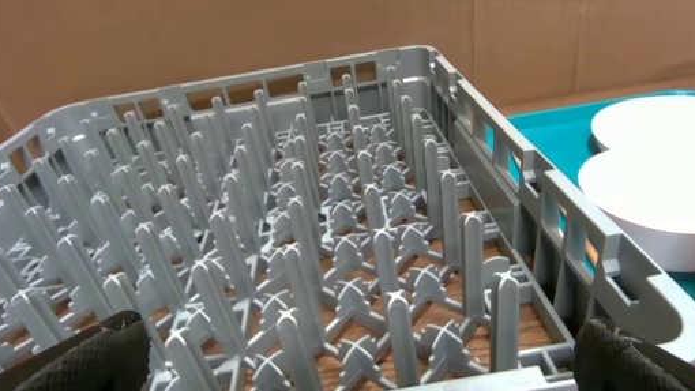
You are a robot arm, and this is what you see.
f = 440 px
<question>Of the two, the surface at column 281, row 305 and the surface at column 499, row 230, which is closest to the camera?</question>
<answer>surface at column 281, row 305</answer>
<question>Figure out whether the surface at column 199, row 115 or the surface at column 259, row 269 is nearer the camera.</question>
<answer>surface at column 259, row 269</answer>
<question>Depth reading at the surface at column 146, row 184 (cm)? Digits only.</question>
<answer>50.4</answer>
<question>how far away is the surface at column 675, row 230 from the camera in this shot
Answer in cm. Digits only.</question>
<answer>28.4</answer>
